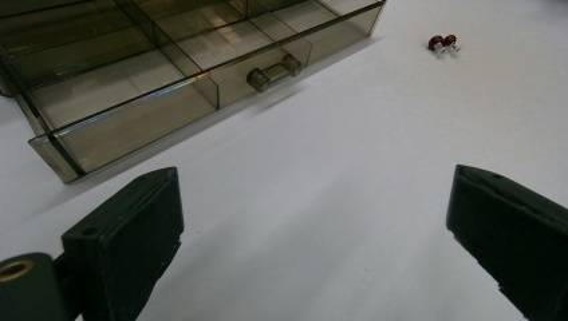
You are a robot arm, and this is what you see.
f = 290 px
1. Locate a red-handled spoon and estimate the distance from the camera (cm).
No red-handled spoon in view, so I can't say.
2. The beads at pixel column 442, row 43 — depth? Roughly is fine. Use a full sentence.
Looking through the camera, the beads at pixel column 442, row 43 are about 24 centimetres away.
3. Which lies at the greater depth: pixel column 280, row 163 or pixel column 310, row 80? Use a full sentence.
Depth comparison of pixel column 280, row 163 and pixel column 310, row 80: the farther is pixel column 310, row 80.
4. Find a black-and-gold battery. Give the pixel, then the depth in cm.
I'd need a view that shows the black-and-gold battery, and this one doesn't.
